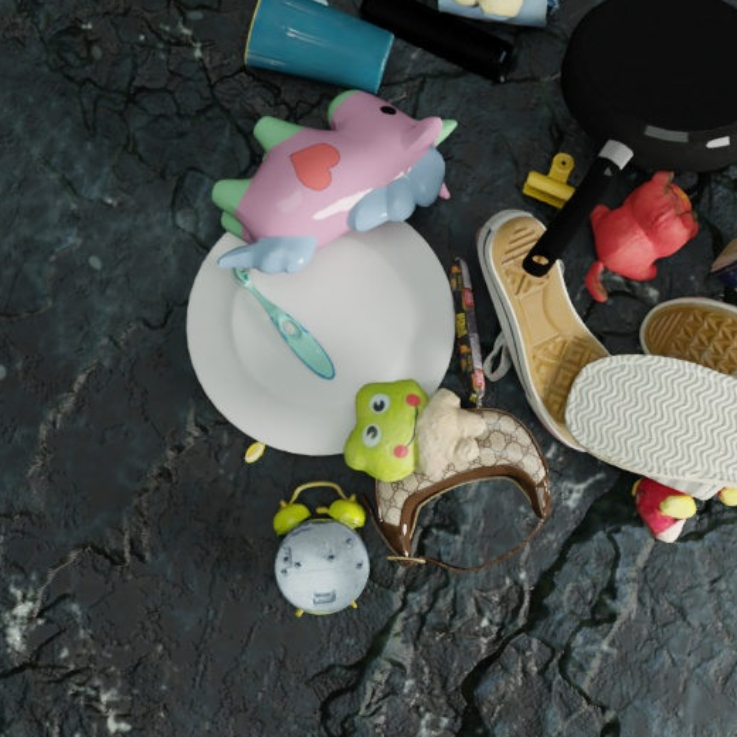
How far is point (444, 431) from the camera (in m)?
1.103
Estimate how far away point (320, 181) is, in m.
1.091
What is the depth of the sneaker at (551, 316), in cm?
117.9
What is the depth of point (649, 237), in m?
1.145
